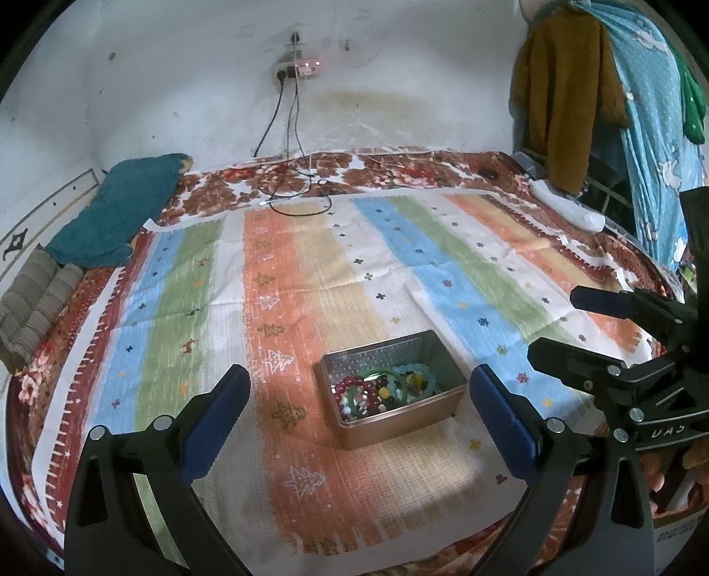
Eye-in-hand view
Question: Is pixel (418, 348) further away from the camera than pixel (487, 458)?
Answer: Yes

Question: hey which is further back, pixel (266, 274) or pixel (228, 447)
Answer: pixel (266, 274)

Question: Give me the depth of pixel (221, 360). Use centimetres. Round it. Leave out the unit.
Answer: 34

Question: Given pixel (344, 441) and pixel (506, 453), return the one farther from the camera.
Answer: pixel (344, 441)

